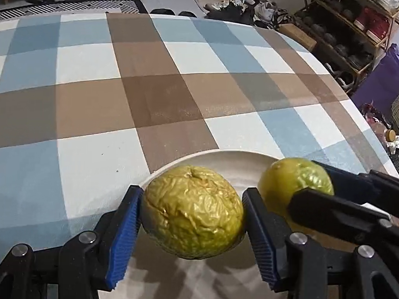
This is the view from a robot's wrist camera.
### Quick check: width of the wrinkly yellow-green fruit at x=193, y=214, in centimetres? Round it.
5 cm.

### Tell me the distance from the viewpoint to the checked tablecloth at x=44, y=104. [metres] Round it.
0.17 m.

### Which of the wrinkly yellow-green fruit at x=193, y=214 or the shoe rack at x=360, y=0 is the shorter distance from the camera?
The wrinkly yellow-green fruit.

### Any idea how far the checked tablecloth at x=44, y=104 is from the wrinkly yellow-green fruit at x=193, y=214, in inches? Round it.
6 in.

